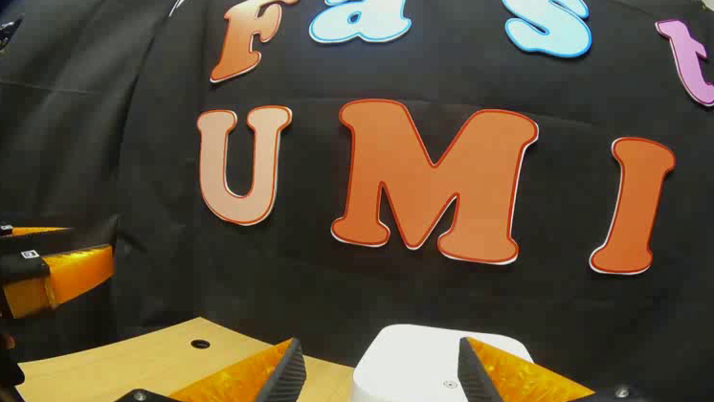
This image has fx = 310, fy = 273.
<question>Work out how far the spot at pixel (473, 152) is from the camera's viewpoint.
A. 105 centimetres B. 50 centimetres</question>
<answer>B</answer>
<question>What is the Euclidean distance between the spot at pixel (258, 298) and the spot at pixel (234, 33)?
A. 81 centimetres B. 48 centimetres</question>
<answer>A</answer>
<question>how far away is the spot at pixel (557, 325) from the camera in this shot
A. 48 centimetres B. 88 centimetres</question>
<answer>A</answer>
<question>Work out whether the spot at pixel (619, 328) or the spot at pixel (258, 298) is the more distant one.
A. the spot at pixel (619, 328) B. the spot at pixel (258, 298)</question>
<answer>B</answer>
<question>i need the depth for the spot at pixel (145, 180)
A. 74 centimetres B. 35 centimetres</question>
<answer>A</answer>
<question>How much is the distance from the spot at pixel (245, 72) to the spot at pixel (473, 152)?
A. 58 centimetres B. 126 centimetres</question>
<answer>A</answer>
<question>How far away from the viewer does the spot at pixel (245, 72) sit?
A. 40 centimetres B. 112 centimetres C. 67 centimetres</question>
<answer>C</answer>
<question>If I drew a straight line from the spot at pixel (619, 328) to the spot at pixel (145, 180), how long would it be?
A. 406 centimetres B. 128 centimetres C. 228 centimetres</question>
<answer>B</answer>
